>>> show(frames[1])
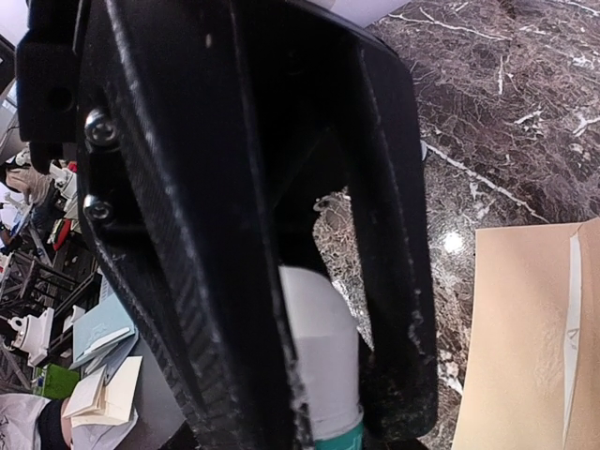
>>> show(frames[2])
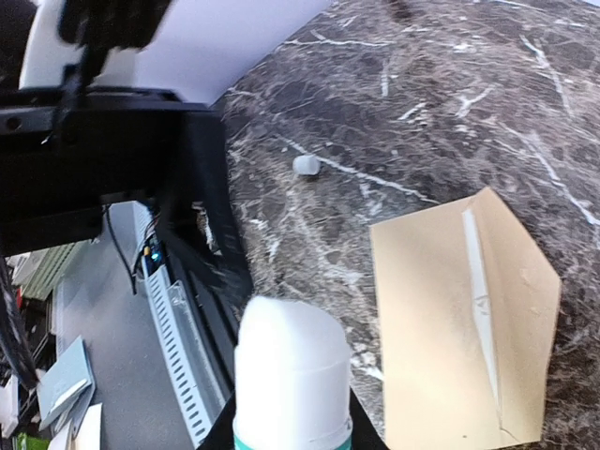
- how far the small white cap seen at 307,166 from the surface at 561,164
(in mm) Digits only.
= 284
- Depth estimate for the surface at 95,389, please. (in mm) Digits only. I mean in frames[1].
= 444
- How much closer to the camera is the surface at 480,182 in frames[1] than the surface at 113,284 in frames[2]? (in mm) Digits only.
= 245
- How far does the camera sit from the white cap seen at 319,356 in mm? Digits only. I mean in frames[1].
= 42
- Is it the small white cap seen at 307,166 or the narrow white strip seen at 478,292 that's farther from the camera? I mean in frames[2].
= small white cap
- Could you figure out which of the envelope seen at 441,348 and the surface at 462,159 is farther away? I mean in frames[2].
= surface at 462,159
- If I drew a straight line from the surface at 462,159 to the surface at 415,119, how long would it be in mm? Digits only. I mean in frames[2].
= 84
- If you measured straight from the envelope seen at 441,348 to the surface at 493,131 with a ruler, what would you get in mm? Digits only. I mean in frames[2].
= 227
